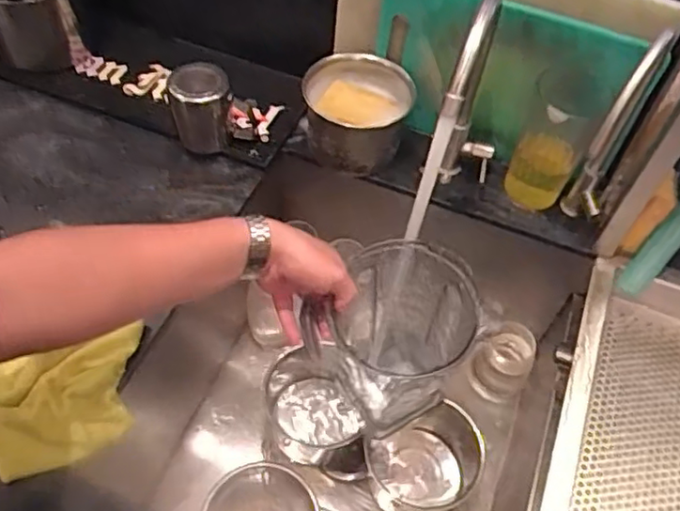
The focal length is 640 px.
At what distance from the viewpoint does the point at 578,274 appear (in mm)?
911

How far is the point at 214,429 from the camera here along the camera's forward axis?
0.944 meters

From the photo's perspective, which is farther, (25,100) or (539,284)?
(539,284)

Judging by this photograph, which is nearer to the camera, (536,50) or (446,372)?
(536,50)

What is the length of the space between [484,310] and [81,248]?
1.220 ft

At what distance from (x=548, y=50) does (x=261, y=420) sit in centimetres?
63.8

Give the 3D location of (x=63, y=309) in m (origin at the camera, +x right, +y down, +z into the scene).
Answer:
(-0.208, 0.041, 0.481)

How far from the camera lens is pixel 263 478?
90.5 cm

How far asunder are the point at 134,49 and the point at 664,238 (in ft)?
2.497

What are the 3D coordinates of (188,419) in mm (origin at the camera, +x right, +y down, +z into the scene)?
(-227, 245, 953)

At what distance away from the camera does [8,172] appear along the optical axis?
777mm

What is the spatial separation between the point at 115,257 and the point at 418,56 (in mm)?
486

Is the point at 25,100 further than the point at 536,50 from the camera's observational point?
Yes

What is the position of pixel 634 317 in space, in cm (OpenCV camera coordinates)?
(36.8, 7.7, 79.9)

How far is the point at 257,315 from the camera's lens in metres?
0.996

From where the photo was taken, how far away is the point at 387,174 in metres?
0.843

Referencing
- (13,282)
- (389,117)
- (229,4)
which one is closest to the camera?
(13,282)

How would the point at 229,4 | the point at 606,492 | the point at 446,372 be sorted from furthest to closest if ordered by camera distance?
1. the point at 446,372
2. the point at 229,4
3. the point at 606,492

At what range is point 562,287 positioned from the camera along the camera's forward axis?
0.957 metres

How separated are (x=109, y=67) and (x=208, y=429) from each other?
536mm

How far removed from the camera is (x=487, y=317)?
62.6 cm

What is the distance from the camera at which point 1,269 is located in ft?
1.473

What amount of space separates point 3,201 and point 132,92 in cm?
23.2
